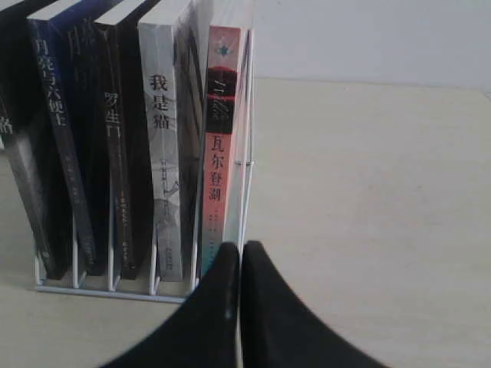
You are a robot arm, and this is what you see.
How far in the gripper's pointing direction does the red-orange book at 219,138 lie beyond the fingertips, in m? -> ~0.109 meters
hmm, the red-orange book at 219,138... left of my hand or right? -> left
